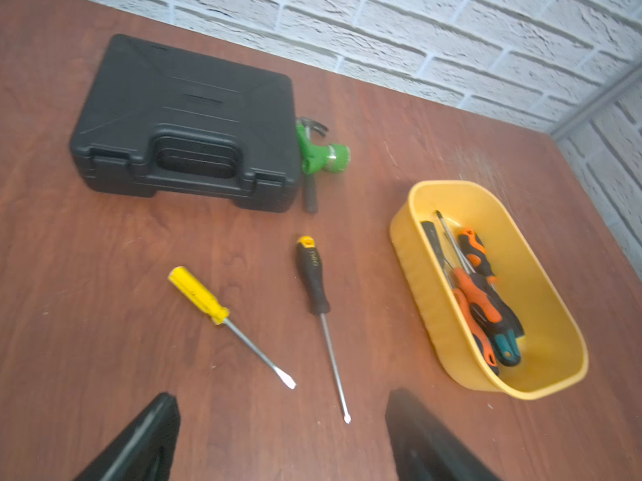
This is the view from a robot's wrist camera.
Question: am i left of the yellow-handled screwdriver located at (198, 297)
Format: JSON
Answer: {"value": false}

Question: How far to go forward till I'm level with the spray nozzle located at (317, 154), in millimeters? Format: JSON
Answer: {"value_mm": 318}

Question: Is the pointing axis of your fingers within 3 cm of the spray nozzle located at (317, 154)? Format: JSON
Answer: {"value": false}

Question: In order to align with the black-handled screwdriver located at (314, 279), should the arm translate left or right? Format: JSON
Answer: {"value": "right"}

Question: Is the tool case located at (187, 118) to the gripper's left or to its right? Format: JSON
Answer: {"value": "left"}

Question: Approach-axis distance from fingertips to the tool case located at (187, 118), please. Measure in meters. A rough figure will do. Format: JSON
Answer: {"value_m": 0.27}

